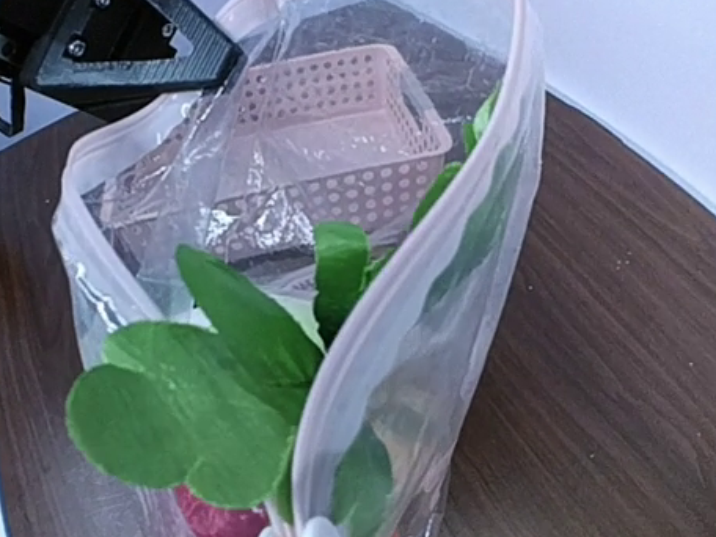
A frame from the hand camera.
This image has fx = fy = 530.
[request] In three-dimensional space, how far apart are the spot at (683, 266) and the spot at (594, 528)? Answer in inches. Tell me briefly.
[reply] The real-world distance between the spot at (683, 266) and the spot at (594, 528) is approximately 10.1 inches.
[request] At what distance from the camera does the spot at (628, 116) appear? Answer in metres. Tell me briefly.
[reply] Looking through the camera, the spot at (628, 116) is about 0.555 metres away.
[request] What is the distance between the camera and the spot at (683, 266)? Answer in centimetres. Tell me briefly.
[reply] From where the picture was taken, the spot at (683, 266) is about 42.6 centimetres away.
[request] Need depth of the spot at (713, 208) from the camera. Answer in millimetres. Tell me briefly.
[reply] The distance from the camera to the spot at (713, 208) is 485 millimetres.
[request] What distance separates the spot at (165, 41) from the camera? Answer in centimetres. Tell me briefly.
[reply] The spot at (165, 41) is at a depth of 18.1 centimetres.
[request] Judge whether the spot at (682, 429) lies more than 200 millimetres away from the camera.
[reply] yep
